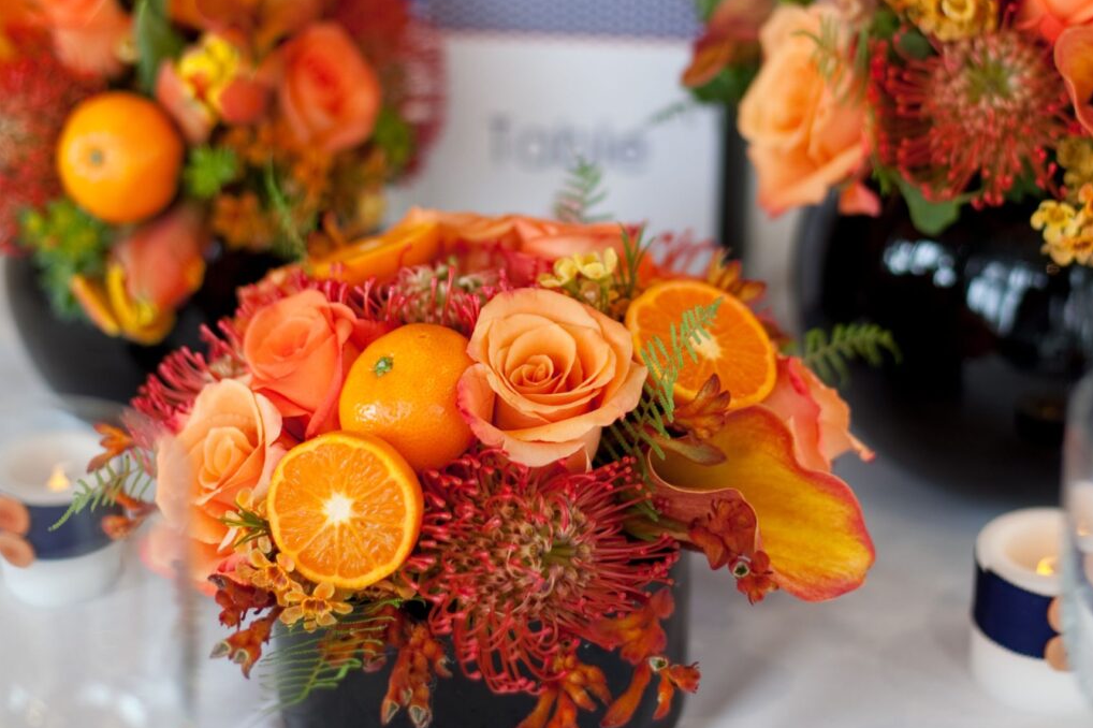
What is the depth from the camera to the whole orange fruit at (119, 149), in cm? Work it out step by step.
Opposite edges: (119, 91), (119, 224)
Actual size parallel to the image plane ≈ 7.0 cm
Apparent size = 224 - 91 = 133 px
Focal length ≈ 1260 px
Depth = focal length · actual size / apparent size = 1260 · 7.0 / 133 = 66.3 cm
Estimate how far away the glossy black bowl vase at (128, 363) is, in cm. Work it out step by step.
Opposite edges: (2, 266), (283, 263)
Actual size parallel to the image plane ≈ 16.3 cm
Apparent size = √((283 - 2)² + (266 - 263)²) = 281 px
Depth = focal length · actual size / apparent size = 1260 · 16.3 / 281 = 73.1 cm
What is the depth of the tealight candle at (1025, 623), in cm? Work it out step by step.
Opposite edges: (1012, 511), (1031, 711)
Actual size parallel to the image plane ≈ 8.6 cm
Apparent size = √((1031 - 1012)² + (711 - 511)²) = 201 px
Depth = focal length · actual size / apparent size = 1260 · 8.6 / 201 = 53.9 cm
